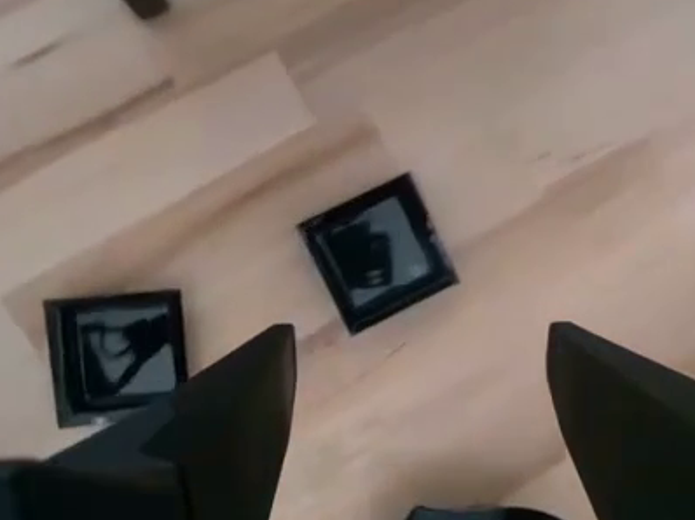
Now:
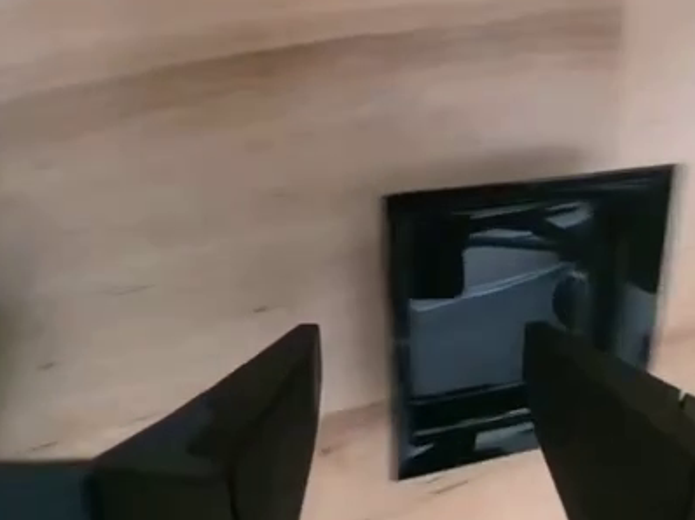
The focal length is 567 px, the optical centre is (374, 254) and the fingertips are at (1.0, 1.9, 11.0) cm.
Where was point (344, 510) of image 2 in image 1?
[340, 380]
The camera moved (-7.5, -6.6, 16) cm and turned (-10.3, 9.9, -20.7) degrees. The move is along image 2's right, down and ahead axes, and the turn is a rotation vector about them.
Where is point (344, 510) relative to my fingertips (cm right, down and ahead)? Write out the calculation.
Match in image 1: (340, 380)
Lens distortion: small
Corrected for the turn = (340, 380) rotated by (10.3, -9.9, 20.7) degrees = (218, 242)
Disparity in y = 242 - 510 = -268 px
Pixels from centre = 242 - 254 = -12 px
Depth = (focal length * move down - pixels from centre * move ahead) / disparity = (567 * (-6.6) - (-12) * 16) / (-268) = (-3742.2 - (-192)) / (-268) = -3550.2 / (-268) = 13.2 cm
Right of the camera = (x - centre x) * depth / focal length = (344 - 374) * 13.2 / 567 = -0.7 cm
Down from the camera = (y - centre y) * depth / focal length = (510 - 254) * 13.2 / 567 = 6.0 cm
From the fingertips = (right, down, depth) - fingertips = (-0.7, 6.0, 13.2) - (1.0, 1.9, 11.0) = (-1.7, 4.1, 2.2) cm
Would closing now pinch that exact spot? no
